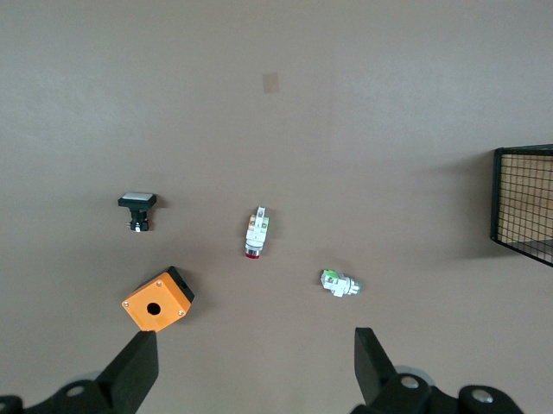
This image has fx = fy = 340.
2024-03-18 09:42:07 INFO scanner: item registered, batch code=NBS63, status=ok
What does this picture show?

A robot's black gripper fingers are seen above a plain grey surface holding an orange and black block, two small white parts, a small black part and a mesh basket.

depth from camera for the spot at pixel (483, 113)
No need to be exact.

21 in

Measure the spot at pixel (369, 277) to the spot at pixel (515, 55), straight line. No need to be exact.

17 in

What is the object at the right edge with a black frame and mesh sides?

It looks like a wire mesh basket.

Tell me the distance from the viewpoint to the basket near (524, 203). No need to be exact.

21 in

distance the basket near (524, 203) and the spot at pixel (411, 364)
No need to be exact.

14 in

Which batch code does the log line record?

NBS63

